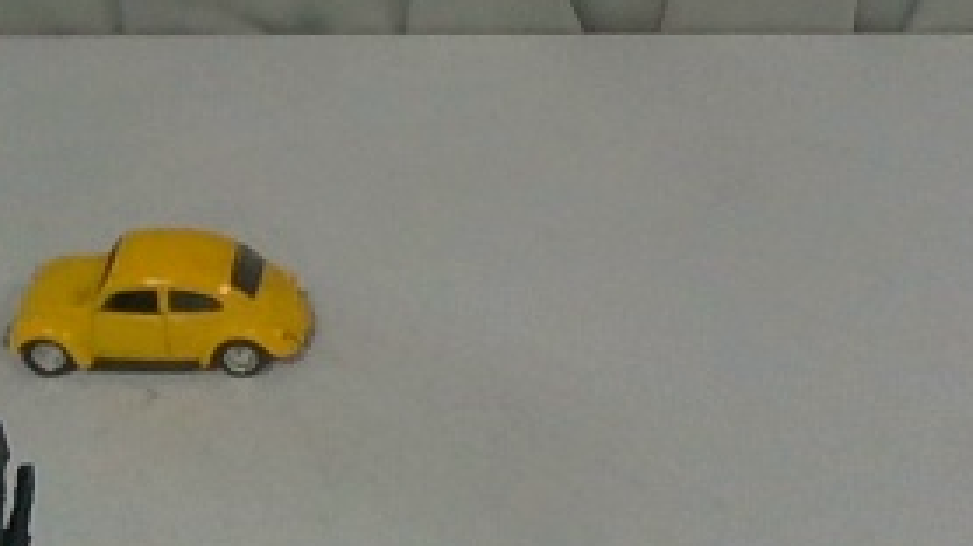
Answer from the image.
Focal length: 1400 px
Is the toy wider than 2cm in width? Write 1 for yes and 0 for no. 1
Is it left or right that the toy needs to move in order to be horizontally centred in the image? right
